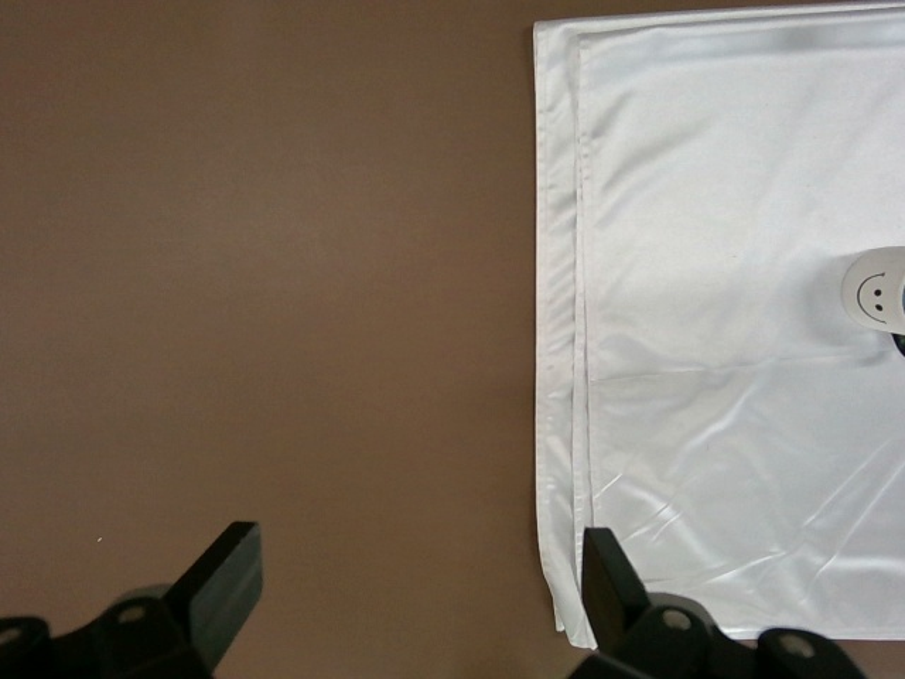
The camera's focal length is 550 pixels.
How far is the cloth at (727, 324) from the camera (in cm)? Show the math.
Actual span ≈ 35.3 cm
Endpoints: (536, 326), (858, 324)
Span in the image = sqrt((858 - 536)^2 + (326 - 324)^2) = 322 px
Distance = focal length * actual span / span in the image = 550 * 35.3 / 322 = 60.3 cm
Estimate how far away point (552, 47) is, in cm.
54.9
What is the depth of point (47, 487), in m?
0.632
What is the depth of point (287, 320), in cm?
59.7
